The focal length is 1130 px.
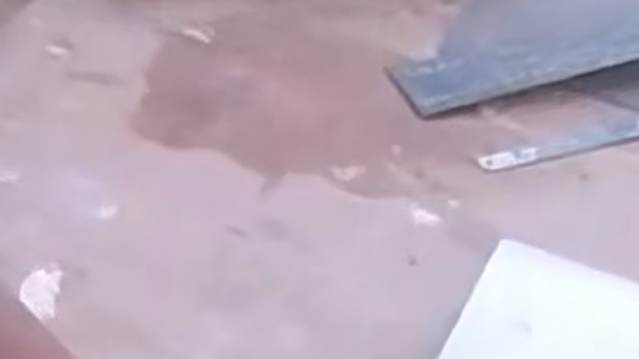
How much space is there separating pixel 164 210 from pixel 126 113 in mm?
89

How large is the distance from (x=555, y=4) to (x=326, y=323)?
0.33 m

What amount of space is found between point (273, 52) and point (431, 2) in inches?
4.86

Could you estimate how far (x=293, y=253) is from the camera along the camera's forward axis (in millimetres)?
559

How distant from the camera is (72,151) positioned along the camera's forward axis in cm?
60.2

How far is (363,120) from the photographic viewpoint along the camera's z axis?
2.122 ft

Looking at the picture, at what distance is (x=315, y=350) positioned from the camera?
0.53 m

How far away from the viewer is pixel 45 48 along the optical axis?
0.68 metres

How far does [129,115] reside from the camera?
25.01 inches

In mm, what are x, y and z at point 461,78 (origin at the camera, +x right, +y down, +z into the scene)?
(85, -61, 690)

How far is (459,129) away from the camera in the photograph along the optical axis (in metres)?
0.65

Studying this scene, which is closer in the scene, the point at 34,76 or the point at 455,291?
the point at 455,291

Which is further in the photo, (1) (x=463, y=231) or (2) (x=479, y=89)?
(2) (x=479, y=89)

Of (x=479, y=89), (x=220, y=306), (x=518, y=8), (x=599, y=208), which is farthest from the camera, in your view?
(x=518, y=8)

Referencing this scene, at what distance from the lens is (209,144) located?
2.065 ft

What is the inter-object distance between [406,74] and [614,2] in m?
0.17

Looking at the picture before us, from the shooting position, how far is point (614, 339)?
0.52m

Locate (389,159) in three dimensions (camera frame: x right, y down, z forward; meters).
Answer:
(0.038, -0.011, 0.619)

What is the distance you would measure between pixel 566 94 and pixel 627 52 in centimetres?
5.7

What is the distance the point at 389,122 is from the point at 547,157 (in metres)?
0.09

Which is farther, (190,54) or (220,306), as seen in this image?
(190,54)

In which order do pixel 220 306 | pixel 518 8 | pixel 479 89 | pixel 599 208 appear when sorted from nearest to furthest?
pixel 220 306 → pixel 599 208 → pixel 479 89 → pixel 518 8

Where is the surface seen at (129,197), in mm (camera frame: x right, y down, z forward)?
(-97, 9, 579)
